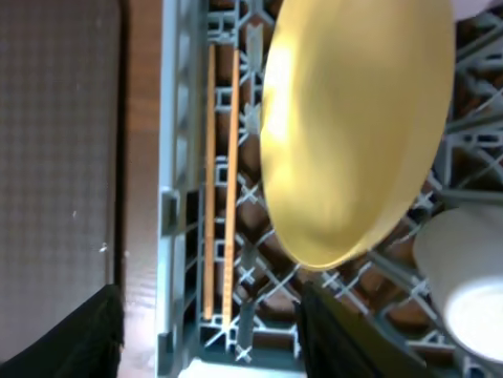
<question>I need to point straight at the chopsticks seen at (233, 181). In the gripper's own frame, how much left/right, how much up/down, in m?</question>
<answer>0.024 m to the right, 0.046 m down.</answer>
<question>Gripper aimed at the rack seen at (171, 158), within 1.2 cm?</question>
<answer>No.</answer>
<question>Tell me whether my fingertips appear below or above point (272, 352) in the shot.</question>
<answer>Above.</answer>
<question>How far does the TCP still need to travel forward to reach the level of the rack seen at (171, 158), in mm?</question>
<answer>142 mm.</answer>
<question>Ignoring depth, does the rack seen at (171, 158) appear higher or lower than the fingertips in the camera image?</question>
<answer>Higher.</answer>
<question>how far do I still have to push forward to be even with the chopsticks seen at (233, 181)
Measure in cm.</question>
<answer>19.9 cm.</answer>
